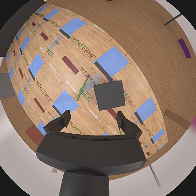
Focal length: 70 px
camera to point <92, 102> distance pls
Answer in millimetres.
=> 323 mm, roughly.
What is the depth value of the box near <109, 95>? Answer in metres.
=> 0.251 m, roughly.
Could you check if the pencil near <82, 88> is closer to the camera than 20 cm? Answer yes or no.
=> No.
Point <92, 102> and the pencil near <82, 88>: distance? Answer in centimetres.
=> The distance is about 7.4 cm.
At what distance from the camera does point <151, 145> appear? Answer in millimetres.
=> Depth: 394 mm.
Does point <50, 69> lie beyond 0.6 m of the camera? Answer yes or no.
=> No.
